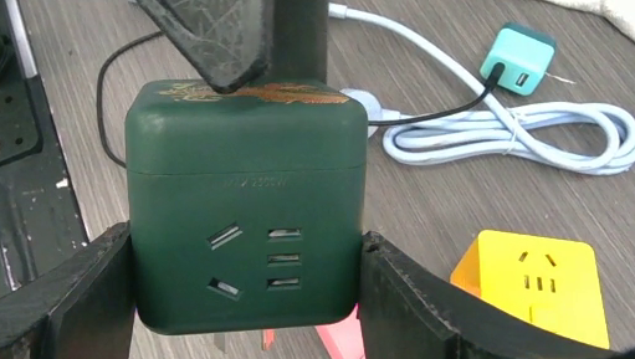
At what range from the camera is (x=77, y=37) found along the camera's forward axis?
0.436 meters

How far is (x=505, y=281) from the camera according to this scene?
28.2 cm

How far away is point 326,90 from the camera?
0.444 feet

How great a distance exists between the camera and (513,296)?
0.913ft

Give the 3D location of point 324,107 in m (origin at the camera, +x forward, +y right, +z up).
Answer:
(0.122, 0.001, 0.016)

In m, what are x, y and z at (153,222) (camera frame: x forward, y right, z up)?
(0.119, -0.037, -0.010)

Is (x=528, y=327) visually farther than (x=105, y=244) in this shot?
No

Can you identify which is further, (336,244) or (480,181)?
(480,181)

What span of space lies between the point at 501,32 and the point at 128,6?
302 millimetres

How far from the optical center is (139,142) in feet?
0.374

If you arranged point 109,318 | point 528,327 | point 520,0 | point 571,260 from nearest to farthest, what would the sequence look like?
point 528,327 → point 109,318 → point 571,260 → point 520,0

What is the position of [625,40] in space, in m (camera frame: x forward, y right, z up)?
(0.442, 0.238, 0.108)

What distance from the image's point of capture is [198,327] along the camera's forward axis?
12.7cm

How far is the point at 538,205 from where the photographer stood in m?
0.392

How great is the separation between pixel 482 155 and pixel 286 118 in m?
0.313

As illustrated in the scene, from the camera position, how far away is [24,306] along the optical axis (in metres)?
0.085

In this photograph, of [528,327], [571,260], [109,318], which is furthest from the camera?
[571,260]

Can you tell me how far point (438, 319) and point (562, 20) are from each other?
1.403 feet

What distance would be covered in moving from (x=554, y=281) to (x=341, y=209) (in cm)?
19.8

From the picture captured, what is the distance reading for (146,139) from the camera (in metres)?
0.114

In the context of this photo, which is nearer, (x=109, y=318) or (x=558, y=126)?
(x=109, y=318)

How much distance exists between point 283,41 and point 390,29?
0.834 feet

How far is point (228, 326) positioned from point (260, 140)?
0.046 m
